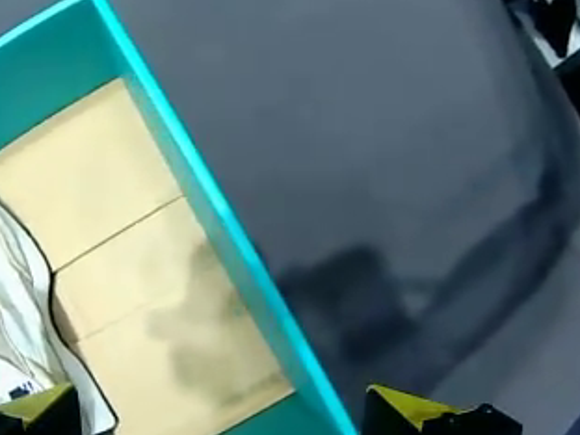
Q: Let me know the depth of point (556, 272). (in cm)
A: roughly 45.7 centimetres
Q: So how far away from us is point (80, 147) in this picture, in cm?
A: roughly 33.5 centimetres
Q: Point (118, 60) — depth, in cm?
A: roughly 28.1 centimetres
